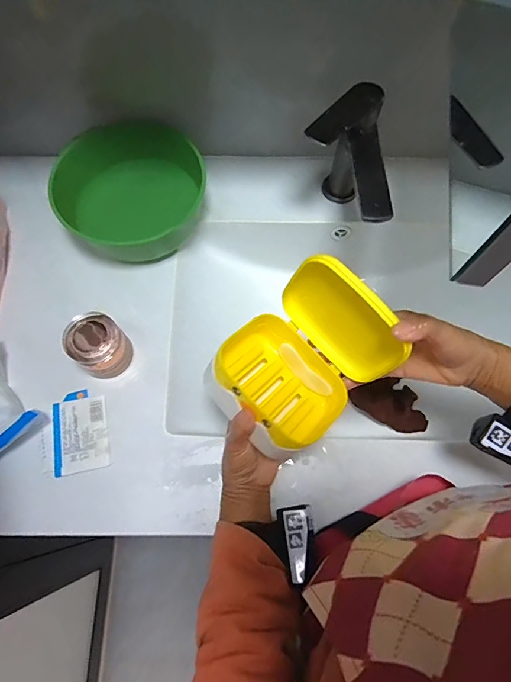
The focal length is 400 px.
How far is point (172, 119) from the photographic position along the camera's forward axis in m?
0.599

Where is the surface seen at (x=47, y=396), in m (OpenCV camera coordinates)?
(-0.253, 0.068, 0.482)

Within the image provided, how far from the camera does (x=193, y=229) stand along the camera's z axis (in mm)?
570

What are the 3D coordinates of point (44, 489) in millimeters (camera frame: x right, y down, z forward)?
(-236, 166, 443)

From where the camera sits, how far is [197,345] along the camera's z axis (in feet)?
1.801

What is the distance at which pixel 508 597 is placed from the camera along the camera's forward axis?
180mm

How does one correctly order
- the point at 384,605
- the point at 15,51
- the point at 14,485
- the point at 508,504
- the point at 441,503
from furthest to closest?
the point at 15,51 → the point at 14,485 → the point at 441,503 → the point at 508,504 → the point at 384,605

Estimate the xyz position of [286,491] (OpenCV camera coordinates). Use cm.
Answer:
(3.5, 17.0, 44.8)

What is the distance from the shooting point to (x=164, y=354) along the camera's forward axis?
517 millimetres

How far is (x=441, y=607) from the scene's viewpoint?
197 millimetres

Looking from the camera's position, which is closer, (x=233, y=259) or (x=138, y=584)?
(x=233, y=259)

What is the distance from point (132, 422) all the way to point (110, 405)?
0.034 meters

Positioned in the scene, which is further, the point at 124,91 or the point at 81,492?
the point at 124,91

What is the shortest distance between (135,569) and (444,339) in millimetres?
1261

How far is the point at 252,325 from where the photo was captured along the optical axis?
40.7cm

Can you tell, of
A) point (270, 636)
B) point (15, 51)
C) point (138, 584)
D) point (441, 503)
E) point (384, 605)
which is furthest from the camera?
point (138, 584)

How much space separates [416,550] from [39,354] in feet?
1.526

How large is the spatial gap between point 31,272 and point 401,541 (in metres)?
0.532

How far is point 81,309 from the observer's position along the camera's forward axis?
0.526m

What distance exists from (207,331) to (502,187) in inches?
19.15

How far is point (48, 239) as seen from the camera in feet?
1.798

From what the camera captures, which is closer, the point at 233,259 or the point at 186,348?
the point at 186,348

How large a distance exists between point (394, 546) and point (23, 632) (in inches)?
40.09
